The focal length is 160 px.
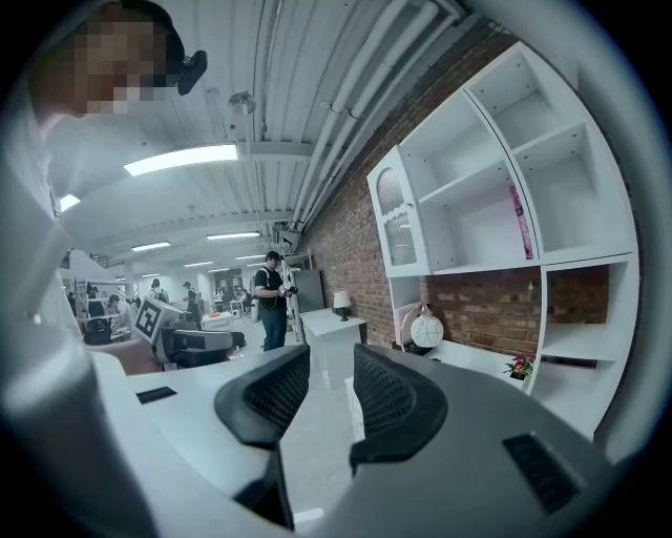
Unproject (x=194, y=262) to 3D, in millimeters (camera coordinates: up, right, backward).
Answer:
(121, -3579, -3325)

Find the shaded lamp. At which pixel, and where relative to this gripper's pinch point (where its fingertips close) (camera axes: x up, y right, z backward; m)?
(343, 304), offset (-0.404, 0.134, -1.796)

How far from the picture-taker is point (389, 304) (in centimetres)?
137.8

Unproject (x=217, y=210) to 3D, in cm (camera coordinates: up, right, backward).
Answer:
(115.8, -238.0, -274.4)

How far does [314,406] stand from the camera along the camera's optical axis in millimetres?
1310

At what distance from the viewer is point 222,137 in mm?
1186

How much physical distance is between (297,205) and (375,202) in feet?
6.33

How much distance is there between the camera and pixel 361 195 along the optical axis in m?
1.57

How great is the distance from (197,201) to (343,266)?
2842mm

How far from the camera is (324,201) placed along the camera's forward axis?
257.8cm

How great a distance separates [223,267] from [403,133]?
4387mm

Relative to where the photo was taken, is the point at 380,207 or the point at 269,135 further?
the point at 269,135

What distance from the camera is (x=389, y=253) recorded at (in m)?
0.85

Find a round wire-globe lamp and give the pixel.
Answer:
[426, 330]

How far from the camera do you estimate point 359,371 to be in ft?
0.31

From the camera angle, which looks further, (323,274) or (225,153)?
(323,274)

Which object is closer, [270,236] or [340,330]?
[340,330]

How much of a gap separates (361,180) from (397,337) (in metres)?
1.49

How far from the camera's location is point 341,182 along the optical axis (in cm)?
193.8
